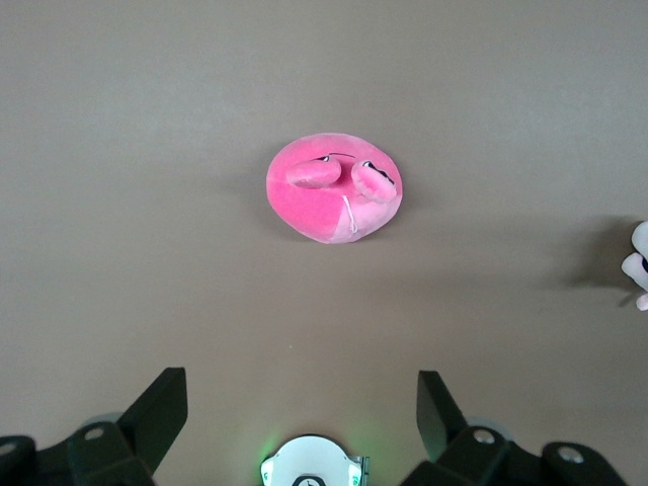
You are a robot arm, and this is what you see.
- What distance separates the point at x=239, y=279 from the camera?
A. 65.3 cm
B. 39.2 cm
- A
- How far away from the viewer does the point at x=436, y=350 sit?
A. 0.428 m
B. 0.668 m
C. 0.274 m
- B
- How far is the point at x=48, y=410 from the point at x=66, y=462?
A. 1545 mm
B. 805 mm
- B
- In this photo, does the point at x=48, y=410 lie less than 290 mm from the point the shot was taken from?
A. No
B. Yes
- A
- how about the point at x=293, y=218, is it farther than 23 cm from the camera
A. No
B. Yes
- B
